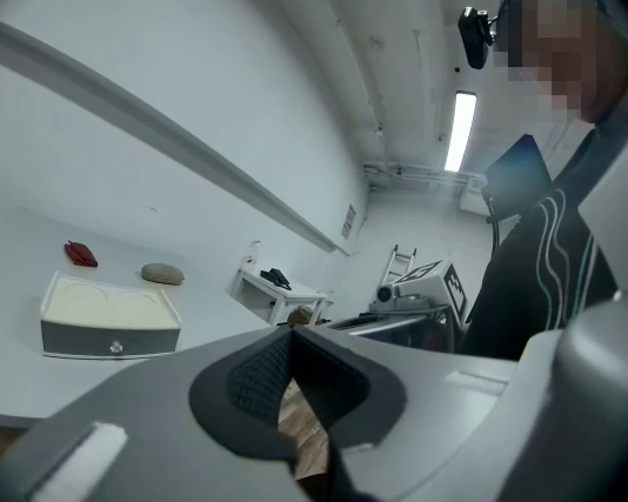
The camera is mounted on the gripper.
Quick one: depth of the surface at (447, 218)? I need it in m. 2.806 m.
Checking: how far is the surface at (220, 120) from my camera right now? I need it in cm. 84.2 cm.
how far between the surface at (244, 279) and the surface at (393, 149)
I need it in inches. 107.8 in.
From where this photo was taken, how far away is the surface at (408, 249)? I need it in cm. 299.6 cm.
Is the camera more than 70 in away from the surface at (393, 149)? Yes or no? Yes.
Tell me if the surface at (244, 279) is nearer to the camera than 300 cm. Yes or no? Yes.
